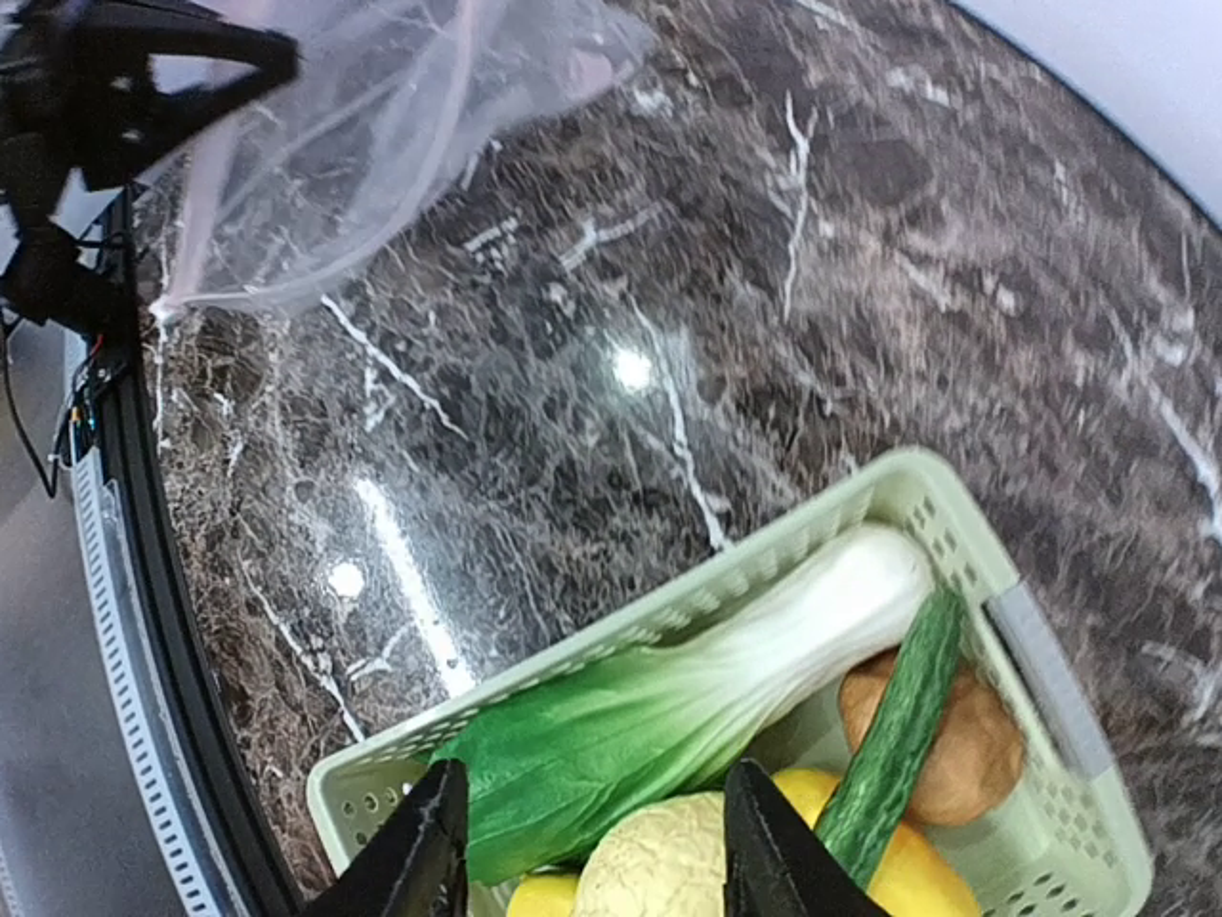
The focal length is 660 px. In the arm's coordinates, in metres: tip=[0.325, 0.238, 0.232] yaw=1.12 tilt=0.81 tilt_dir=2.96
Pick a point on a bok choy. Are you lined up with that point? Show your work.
Bok choy: pixel (707, 698)
Spot straight below the gripper: (702, 721)
Error right in the image ≈ 0.001 m
Error up in the image ≈ 0.009 m
Image right, in the arm's axes = (cos(yaw), sin(yaw)) = (cos(1.12), sin(1.12)) = (0.436, 0.900)
Image up, in the arm's axes = (-sin(yaw), cos(yaw)) = (-0.900, 0.436)
Move = error right × image right + error up × image up = 0.001 × (0.436, 0.900) + 0.009 × (-0.900, 0.436) = (-0.008, 0.005) m
Target = tip + move = (0.325, 0.238) + (-0.008, 0.005) = (0.317, 0.243) m
Distance to move = √((-0.008)² + 0.005²) = 0.009 m
Lined up (within 0.02 m)? 0.009 < 0.02, so yes
